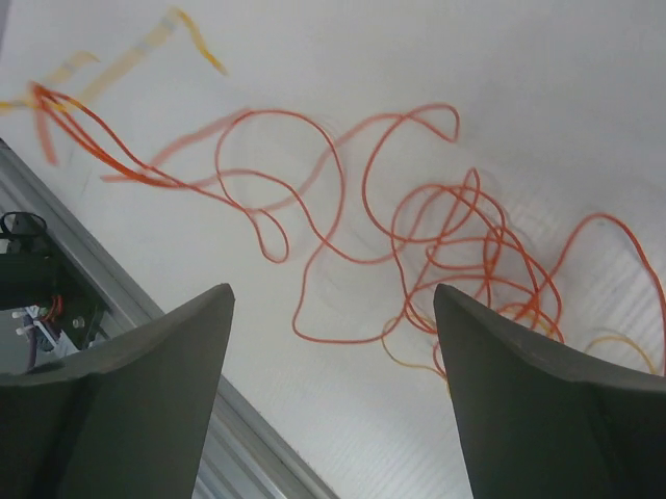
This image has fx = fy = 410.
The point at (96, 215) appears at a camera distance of 44 cm.
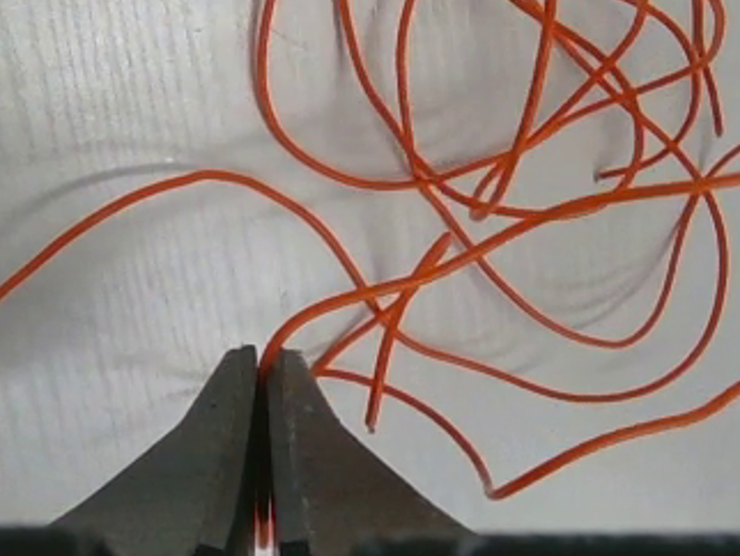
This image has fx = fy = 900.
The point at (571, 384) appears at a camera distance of 26 cm.
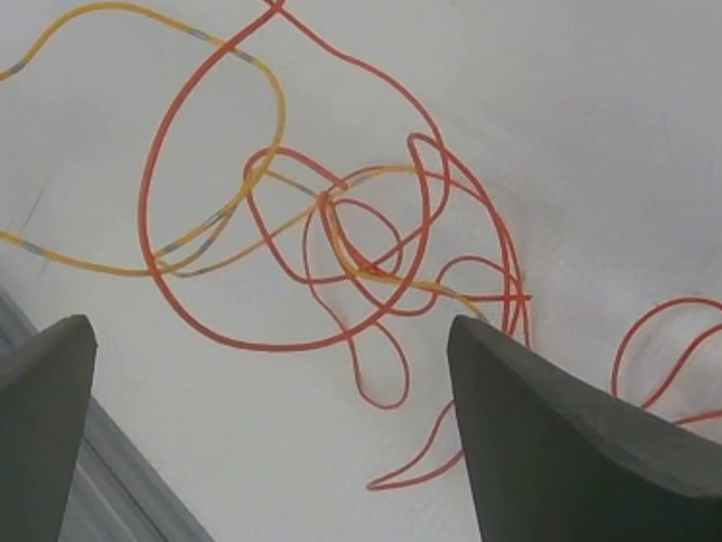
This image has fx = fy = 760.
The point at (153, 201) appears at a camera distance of 46 cm.
